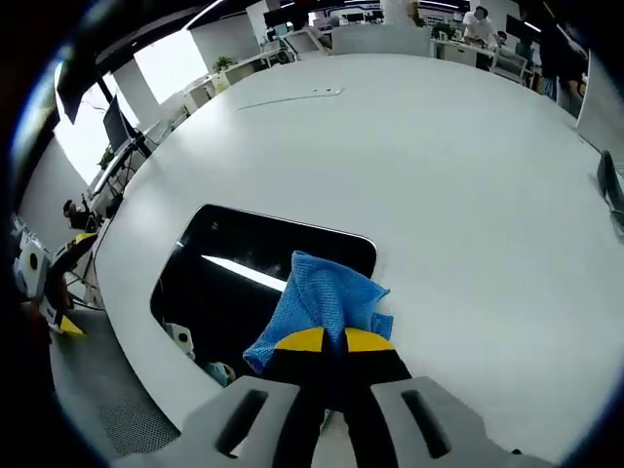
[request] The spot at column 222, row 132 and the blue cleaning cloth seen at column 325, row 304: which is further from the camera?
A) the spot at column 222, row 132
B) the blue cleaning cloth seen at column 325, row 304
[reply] A)
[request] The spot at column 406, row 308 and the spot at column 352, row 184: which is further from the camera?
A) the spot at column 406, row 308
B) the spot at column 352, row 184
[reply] B)
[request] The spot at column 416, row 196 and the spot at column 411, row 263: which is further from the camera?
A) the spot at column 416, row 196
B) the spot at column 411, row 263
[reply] A)
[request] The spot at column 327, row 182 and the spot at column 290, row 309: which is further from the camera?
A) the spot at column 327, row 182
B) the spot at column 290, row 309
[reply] A)
